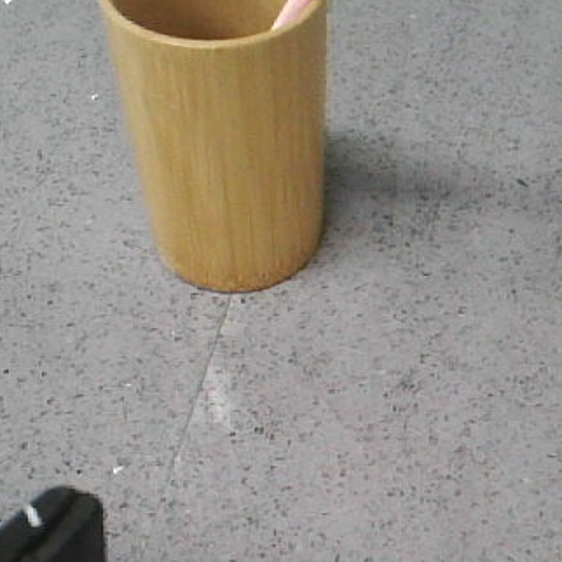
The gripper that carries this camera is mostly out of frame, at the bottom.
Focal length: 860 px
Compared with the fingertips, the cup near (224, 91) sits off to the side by 3.8 centimetres left.
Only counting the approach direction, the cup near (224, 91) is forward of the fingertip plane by 20.6 centimetres.
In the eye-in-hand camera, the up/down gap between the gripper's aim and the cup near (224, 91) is 3.6 centimetres up.
